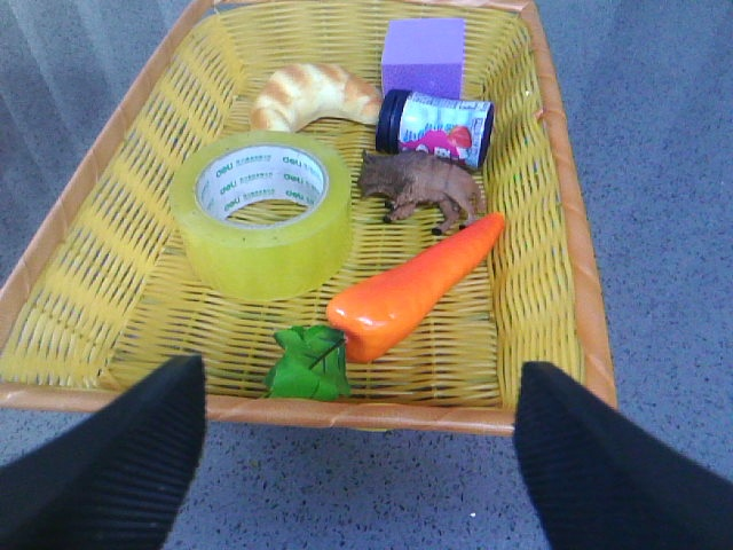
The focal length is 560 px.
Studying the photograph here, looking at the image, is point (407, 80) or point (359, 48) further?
point (359, 48)

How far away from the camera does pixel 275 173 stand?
1.274 feet

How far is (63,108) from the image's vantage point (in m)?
0.488

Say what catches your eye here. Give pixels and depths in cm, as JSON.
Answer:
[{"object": "carrot", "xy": [414, 287], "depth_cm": 31.1}, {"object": "tape", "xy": [262, 211], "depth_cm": 40.0}, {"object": "yellow basket", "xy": [551, 218], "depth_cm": 32.0}, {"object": "croissant", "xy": [312, 94], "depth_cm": 43.7}]

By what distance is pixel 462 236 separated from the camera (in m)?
0.343

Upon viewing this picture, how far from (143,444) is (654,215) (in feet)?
1.309

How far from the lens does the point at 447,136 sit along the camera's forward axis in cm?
39.5

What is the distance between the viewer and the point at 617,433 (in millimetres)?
86

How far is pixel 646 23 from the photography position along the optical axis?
565 mm

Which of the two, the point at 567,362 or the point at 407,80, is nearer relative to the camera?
the point at 567,362

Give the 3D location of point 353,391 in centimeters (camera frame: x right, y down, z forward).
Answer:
(-0.5, 6.8, 29.7)

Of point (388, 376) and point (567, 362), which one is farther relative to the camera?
point (388, 376)

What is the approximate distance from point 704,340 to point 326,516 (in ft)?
0.787

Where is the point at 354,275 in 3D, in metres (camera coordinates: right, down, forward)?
(-0.005, 0.009, 0.359)

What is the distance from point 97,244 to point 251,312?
0.306 feet

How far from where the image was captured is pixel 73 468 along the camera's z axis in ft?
0.235

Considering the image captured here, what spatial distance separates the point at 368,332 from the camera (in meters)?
0.292

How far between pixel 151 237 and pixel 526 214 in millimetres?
236
